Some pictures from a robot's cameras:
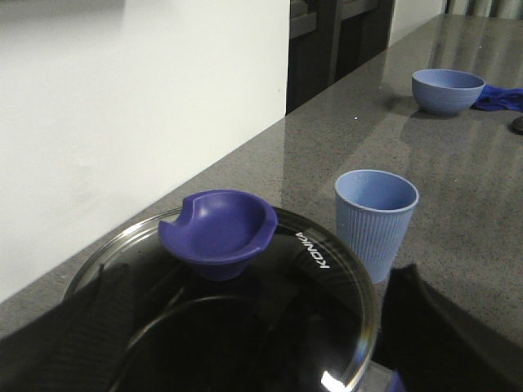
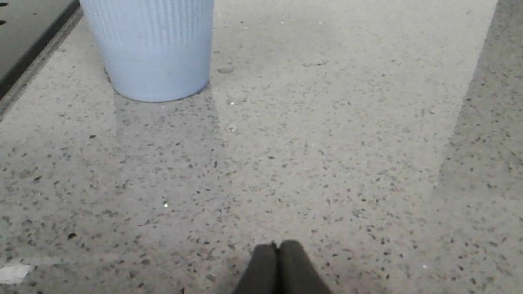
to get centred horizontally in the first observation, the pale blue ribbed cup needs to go left.
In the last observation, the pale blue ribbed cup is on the left.
